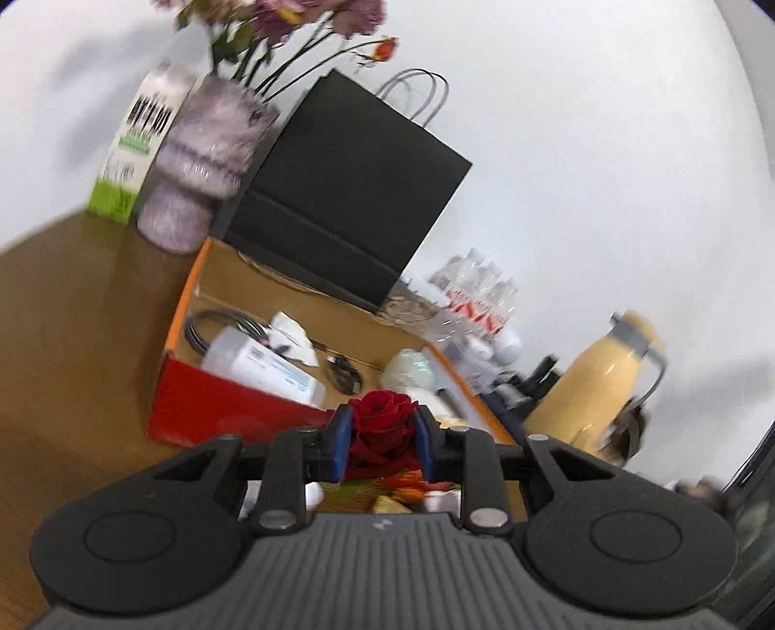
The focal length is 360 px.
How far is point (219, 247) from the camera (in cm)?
35.5
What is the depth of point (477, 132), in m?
0.576
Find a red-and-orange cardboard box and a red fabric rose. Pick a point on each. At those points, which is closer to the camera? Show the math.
Red-and-orange cardboard box: pixel (233, 402), depth: about 19.0 cm
Red fabric rose: pixel (383, 427), depth: about 13.4 cm
Depths: 13.4 < 19.0
Answer: red fabric rose
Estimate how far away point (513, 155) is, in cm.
61.4
